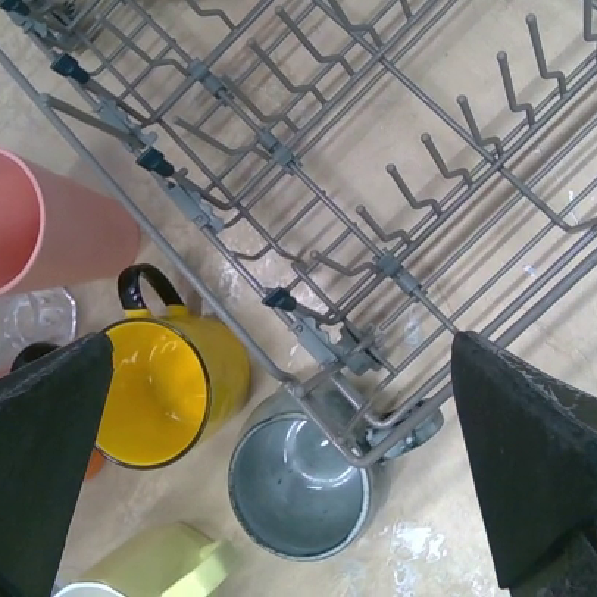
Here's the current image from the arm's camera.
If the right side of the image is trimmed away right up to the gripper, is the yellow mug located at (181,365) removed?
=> No.
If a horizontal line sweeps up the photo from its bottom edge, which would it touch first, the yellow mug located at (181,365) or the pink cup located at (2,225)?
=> The yellow mug.
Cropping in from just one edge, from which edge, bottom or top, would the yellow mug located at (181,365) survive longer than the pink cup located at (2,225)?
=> Top.
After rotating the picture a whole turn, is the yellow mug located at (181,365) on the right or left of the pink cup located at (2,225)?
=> Right.
